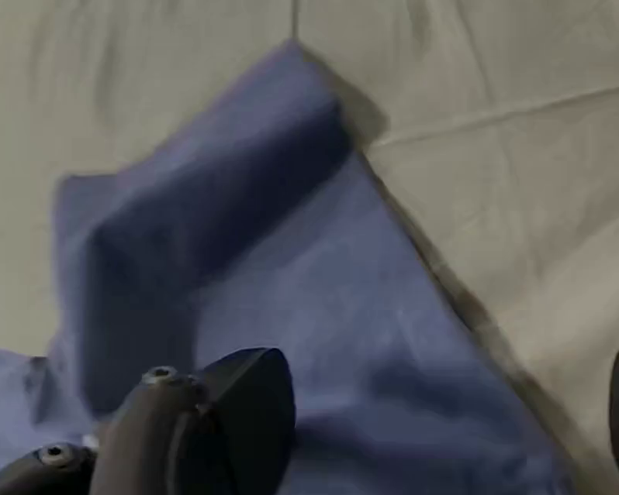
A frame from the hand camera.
The segment joining the surface at (410, 62) and the surface at (310, 138) has a length of 4.9 cm.
From where the picture was taken, the surface at (568, 0) is about 13.2 cm away.
Between the surface at (357, 461) and the surface at (410, 62), the one lying at greater depth is the surface at (410, 62).
The range from the camera to the surface at (310, 138) is 16.2 cm.
